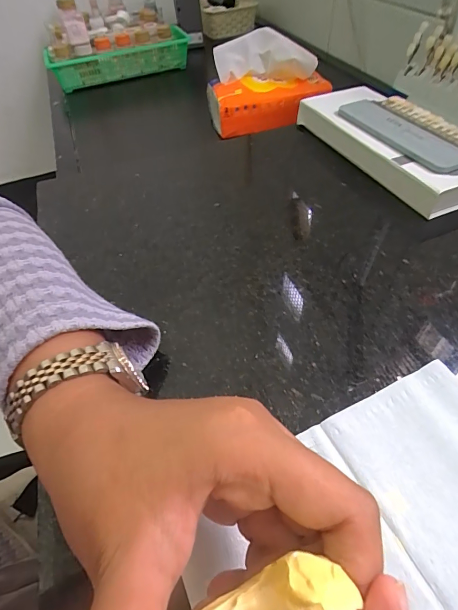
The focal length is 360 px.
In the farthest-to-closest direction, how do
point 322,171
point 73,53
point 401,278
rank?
point 73,53, point 322,171, point 401,278

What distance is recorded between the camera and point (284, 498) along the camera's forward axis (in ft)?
0.344

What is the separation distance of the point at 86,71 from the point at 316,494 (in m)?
0.882

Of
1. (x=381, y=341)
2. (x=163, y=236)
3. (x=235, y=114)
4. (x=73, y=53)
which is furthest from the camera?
(x=73, y=53)

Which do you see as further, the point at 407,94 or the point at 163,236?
the point at 407,94

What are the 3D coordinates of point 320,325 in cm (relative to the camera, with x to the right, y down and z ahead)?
(6.2, 1.4, 24.6)

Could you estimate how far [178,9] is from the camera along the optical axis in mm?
850

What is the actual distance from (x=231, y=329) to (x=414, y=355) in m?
0.116

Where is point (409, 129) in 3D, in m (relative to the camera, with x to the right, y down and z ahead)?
(0.171, -0.167, 0.344)

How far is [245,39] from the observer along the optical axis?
52.0cm

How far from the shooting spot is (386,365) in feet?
0.728

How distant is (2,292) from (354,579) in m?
0.191

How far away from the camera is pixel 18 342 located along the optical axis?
0.522 ft

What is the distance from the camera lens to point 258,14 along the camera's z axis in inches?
35.46

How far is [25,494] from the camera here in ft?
1.210

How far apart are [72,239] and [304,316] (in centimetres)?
21.3

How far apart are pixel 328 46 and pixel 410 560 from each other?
0.964 m

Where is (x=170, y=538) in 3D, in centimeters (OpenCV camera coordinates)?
(-1.7, 6.7, 10.4)

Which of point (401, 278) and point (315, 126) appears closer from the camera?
point (401, 278)

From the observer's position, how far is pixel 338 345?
0.772 ft

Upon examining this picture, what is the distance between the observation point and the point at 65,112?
2.289ft

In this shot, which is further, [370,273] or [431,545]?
[370,273]

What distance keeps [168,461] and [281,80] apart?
58.6cm
